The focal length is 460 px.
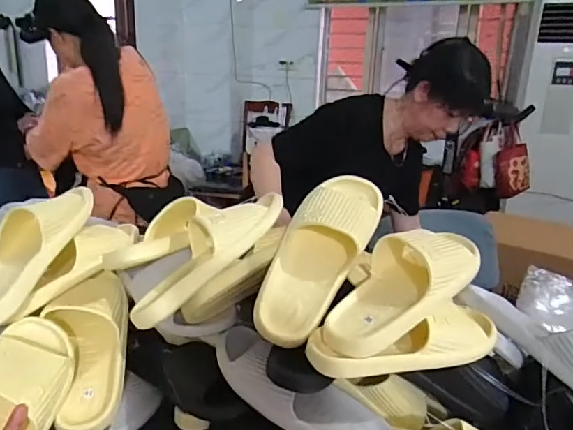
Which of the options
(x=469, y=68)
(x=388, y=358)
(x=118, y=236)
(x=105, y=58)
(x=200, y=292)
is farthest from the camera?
(x=105, y=58)

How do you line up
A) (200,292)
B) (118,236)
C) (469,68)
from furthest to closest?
(469,68) > (118,236) > (200,292)

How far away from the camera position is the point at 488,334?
56.9 centimetres

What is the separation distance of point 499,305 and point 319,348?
29.7 cm

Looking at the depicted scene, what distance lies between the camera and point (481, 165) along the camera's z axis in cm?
270.4

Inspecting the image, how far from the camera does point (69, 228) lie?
26.26 inches

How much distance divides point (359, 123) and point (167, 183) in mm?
802

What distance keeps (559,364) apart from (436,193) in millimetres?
2161

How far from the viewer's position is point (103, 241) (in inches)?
27.59

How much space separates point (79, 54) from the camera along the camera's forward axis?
137.8 centimetres

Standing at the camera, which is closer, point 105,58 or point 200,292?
point 200,292

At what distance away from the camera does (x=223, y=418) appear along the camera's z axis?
55.8cm

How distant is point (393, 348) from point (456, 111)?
0.73m

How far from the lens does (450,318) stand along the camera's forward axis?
549 mm

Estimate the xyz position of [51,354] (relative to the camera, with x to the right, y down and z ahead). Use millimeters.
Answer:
(-298, 178, 585)

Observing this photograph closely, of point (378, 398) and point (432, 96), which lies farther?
point (432, 96)

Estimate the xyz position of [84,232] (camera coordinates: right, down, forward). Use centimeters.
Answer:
(-30.4, 2.7, 69.3)

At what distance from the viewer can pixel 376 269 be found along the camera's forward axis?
60.1 centimetres

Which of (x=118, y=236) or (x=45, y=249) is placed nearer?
(x=45, y=249)

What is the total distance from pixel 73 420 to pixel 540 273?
2.940ft

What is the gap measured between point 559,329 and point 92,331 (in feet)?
2.57

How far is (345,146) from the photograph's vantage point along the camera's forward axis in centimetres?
116.6

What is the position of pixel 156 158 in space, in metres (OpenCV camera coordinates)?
(-0.440, -0.190, 1.560)
